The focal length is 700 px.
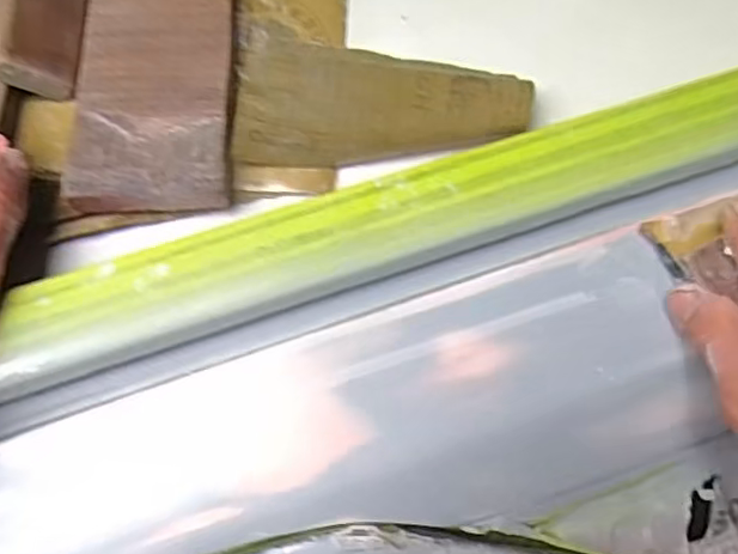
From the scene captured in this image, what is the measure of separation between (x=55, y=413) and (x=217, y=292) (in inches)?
3.70

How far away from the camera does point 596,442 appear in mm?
354

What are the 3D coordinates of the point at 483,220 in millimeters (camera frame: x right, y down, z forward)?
(55, -27, 335)

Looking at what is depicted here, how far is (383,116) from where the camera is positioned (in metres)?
0.35

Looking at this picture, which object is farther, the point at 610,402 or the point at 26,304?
the point at 610,402

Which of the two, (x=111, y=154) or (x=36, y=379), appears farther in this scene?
(x=111, y=154)

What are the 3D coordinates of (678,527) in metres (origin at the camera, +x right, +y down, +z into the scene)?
(0.171, 0.138, 0.385)

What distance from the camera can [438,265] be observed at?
0.34 metres

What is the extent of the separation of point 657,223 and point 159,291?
24.5 cm

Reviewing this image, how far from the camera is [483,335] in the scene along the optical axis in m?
0.34

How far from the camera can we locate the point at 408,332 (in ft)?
1.10

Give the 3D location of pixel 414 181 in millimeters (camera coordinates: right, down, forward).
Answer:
(22, -46, 341)

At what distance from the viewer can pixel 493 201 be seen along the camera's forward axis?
1.103ft

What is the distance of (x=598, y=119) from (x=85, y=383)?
0.922ft

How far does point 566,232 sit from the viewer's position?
349 millimetres

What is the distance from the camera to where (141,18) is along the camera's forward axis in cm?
37.4

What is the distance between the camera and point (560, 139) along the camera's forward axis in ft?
1.16

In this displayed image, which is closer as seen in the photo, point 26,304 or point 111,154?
point 26,304

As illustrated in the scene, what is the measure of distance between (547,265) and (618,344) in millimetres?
52

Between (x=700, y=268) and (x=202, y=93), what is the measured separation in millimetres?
259

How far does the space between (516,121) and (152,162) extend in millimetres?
184
